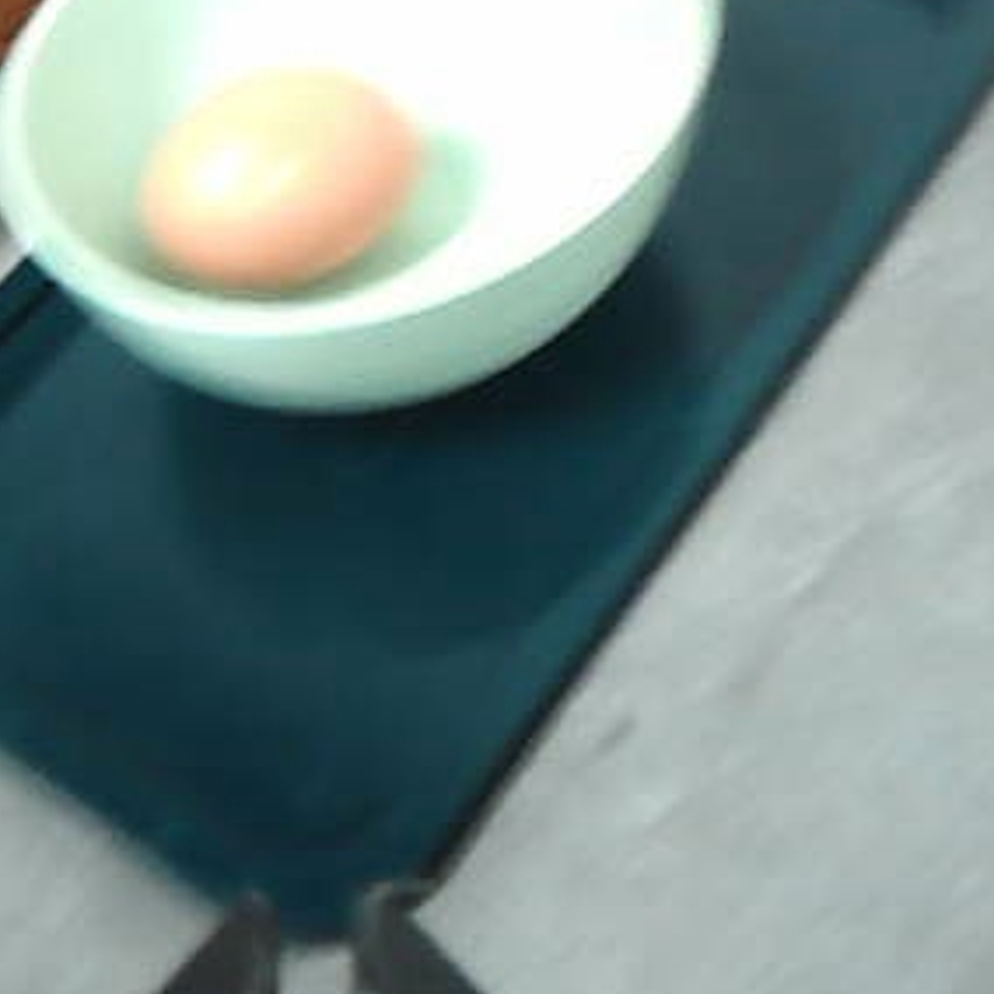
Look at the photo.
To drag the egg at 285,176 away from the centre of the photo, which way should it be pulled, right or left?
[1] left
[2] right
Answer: 1
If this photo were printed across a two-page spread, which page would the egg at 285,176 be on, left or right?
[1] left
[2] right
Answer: 1
